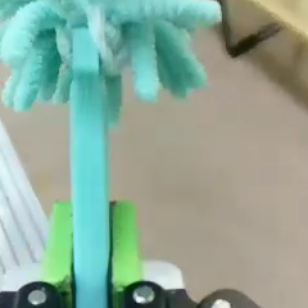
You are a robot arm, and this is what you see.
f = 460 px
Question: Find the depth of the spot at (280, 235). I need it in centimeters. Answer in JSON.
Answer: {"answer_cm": 58.0}

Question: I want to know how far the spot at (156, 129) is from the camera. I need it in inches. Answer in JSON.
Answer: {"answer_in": 28.7}

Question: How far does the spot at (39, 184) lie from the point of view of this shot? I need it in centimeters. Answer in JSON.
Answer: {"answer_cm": 72.3}

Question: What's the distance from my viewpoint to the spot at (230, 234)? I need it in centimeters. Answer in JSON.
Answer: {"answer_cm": 59.9}

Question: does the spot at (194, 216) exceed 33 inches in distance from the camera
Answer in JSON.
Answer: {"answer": false}

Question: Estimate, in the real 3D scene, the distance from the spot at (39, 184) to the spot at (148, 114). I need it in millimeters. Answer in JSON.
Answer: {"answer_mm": 208}

